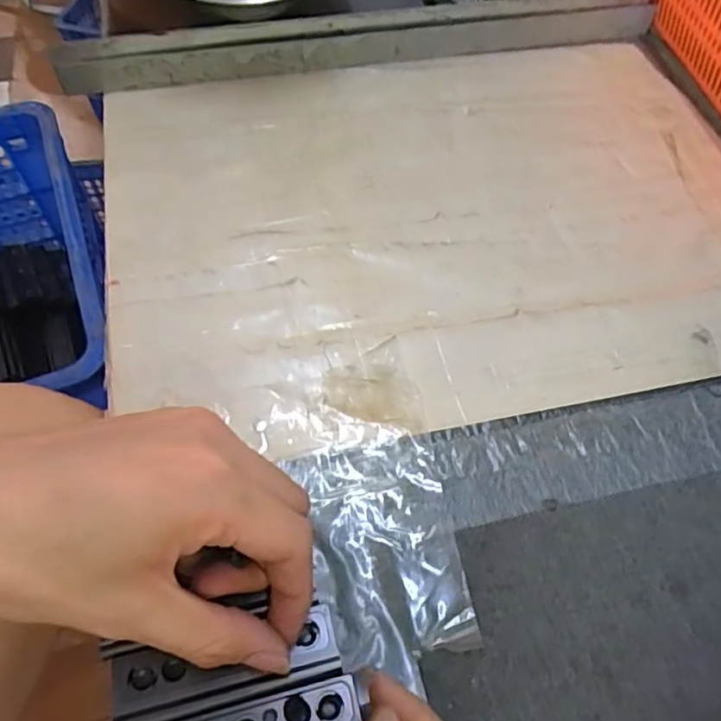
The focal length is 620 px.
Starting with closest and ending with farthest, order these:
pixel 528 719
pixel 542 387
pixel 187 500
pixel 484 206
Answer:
pixel 187 500, pixel 528 719, pixel 542 387, pixel 484 206

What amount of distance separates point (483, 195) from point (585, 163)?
88 mm

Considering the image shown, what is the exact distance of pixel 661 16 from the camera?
19.12 inches

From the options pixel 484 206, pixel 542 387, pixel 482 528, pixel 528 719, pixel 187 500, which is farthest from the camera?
pixel 484 206

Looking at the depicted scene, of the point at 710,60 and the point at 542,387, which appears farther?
the point at 710,60

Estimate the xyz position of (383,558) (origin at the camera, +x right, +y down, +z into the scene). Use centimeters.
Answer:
(1.1, 9.0, 29.1)

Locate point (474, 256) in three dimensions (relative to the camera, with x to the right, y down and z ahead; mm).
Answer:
(72, -66, 386)

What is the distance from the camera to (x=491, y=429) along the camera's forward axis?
0.325m

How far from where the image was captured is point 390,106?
44.0cm

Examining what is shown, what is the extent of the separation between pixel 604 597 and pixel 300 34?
41.1 cm

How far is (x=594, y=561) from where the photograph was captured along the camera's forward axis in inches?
11.69

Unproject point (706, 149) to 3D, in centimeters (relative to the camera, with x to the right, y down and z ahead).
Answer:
(25.0, -15.3, 43.8)

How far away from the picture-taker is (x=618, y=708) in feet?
0.878

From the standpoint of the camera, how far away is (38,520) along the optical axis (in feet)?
0.647

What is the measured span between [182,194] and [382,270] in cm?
14.0

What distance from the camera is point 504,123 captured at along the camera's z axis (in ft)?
1.456

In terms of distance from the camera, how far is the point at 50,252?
765mm

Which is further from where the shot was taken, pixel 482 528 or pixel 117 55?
pixel 117 55

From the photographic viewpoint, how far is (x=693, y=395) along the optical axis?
342 millimetres

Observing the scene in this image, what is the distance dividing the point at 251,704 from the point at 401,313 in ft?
0.669

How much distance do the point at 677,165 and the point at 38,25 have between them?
1.755 metres

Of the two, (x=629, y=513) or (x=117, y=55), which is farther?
(x=117, y=55)

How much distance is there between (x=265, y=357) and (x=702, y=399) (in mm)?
241
